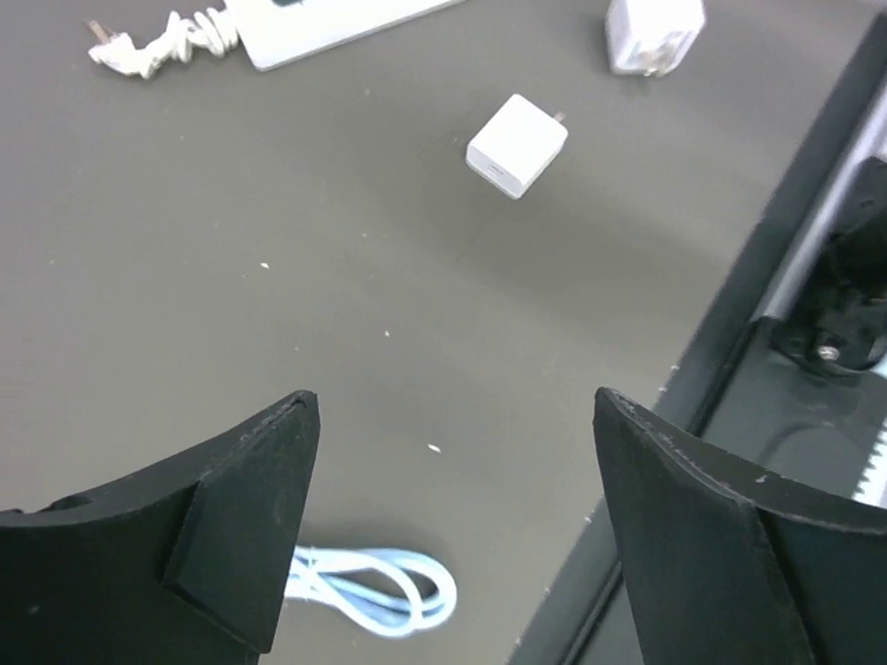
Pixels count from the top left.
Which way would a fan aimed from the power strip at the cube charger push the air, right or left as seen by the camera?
Right

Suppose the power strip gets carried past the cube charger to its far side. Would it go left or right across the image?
Right

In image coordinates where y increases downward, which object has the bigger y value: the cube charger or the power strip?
The cube charger

